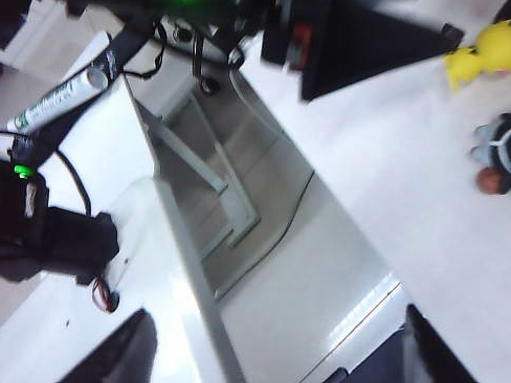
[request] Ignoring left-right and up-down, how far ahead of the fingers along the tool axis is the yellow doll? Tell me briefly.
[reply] It's 204 mm.
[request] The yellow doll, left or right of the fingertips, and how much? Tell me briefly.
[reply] Approximately 108 mm right.
